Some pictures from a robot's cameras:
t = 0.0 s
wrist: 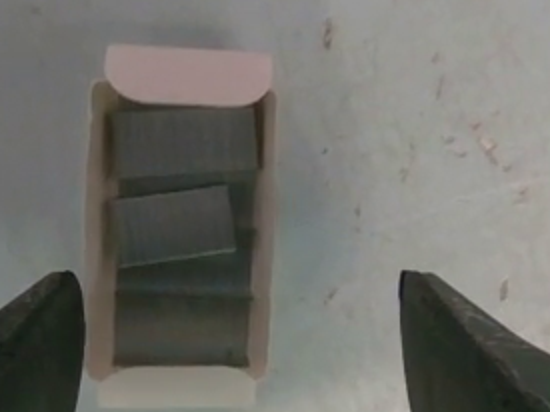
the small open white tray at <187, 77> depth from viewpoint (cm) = 15.0
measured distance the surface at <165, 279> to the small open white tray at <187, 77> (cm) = 3.7
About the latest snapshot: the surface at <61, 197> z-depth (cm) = 16.3
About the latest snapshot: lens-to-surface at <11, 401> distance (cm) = 10.2
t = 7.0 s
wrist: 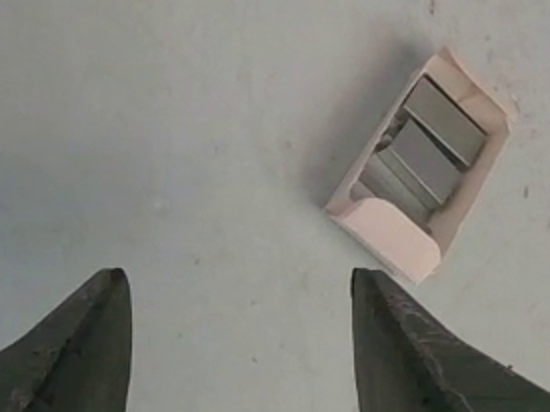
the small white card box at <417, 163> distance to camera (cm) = 23.6
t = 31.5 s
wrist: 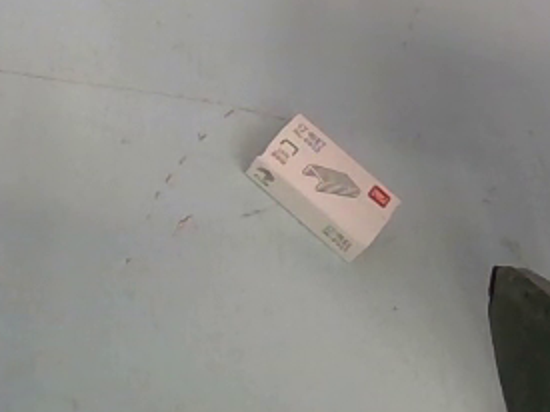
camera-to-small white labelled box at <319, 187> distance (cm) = 33.0
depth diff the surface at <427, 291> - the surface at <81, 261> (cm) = 5.6
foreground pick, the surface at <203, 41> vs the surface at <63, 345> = surface at <63, 345>
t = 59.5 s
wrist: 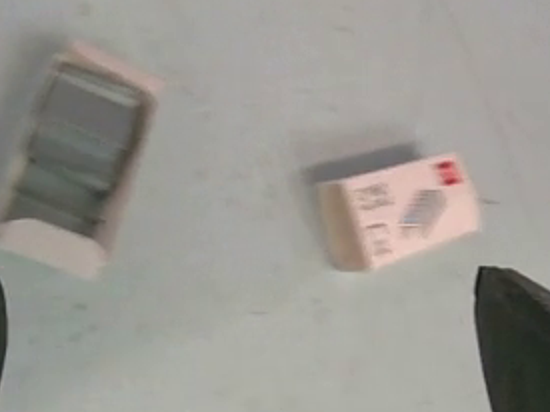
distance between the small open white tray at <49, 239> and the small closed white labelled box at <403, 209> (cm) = 12.0
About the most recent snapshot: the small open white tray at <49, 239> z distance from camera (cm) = 22.1
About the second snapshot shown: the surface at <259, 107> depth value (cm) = 22.4
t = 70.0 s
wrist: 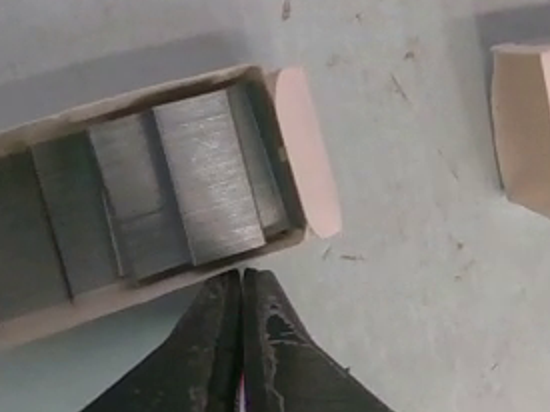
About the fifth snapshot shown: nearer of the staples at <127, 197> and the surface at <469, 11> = staples at <127, 197>
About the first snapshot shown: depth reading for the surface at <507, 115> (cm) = 17.3
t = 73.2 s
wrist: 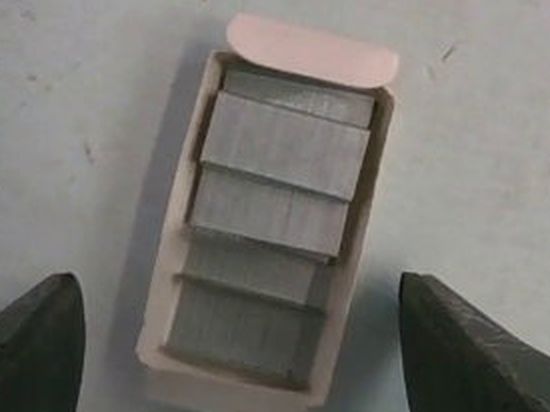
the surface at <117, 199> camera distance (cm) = 15.7
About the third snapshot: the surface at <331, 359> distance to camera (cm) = 31.2
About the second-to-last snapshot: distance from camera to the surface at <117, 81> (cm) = 14.5
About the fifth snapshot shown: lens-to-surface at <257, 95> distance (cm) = 13.9
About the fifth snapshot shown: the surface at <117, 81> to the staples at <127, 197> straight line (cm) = 2.2
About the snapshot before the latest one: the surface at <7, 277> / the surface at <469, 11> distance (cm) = 9.8
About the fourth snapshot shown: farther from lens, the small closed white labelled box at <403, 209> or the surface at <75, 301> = small closed white labelled box at <403, 209>
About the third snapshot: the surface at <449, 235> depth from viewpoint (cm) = 36.9
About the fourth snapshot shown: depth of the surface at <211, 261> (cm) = 26.5
